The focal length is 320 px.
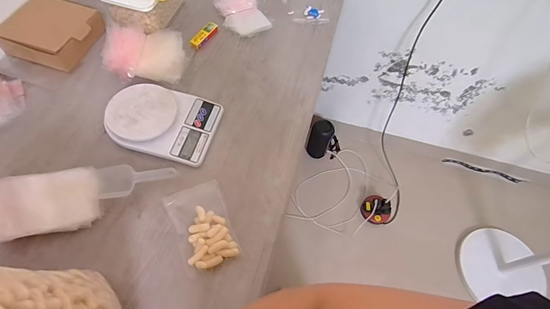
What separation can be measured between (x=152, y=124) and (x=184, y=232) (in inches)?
9.13

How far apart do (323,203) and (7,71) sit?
125.9 centimetres

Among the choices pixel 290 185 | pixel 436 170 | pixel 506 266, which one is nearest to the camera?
pixel 290 185

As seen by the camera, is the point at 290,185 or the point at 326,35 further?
the point at 326,35

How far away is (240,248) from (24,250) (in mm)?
360

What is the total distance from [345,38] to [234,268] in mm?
995

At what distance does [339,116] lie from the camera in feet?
5.138

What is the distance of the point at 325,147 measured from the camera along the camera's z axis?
1.516m

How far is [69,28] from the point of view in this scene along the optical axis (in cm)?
73.0

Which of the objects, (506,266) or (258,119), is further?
(506,266)

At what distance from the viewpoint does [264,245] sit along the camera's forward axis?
0.573 m

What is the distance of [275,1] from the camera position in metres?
0.912

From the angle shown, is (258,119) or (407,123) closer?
(258,119)

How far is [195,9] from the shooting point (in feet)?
2.989

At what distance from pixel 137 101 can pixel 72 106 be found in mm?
178

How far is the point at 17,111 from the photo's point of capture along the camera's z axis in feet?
2.235

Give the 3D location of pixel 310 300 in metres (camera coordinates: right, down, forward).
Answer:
(0.031, 0.124, 0.276)

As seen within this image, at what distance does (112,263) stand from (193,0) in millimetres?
726

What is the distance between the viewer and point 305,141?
155.1 centimetres

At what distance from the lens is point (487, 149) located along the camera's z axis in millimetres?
1569

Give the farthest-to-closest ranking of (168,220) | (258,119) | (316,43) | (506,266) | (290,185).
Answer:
(506,266) > (316,43) > (258,119) > (290,185) > (168,220)

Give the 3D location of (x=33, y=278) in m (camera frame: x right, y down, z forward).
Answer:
(-0.248, 0.128, 0.332)

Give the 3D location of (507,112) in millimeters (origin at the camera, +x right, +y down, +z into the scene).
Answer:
(955, -174, 1330)
